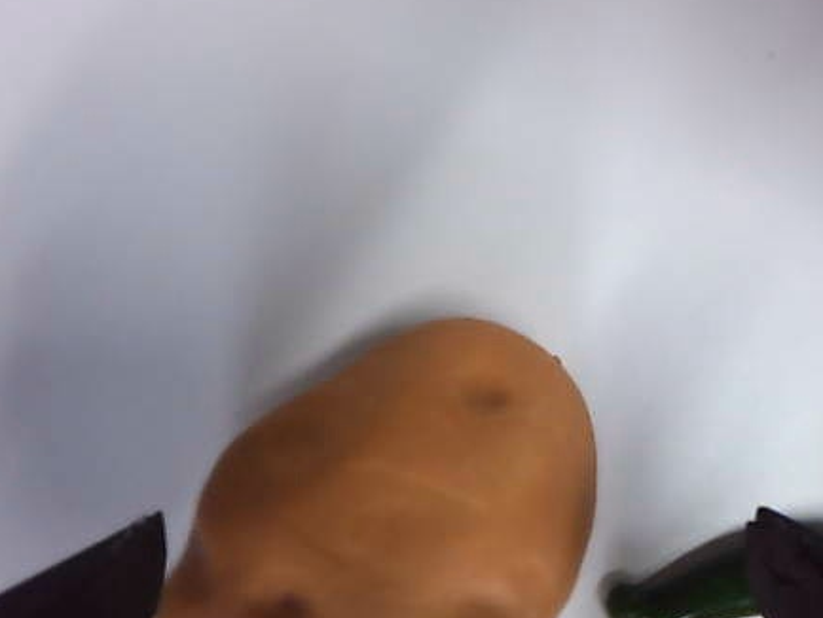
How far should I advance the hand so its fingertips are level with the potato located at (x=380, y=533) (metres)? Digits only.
0.009
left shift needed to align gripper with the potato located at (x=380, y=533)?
Yes.
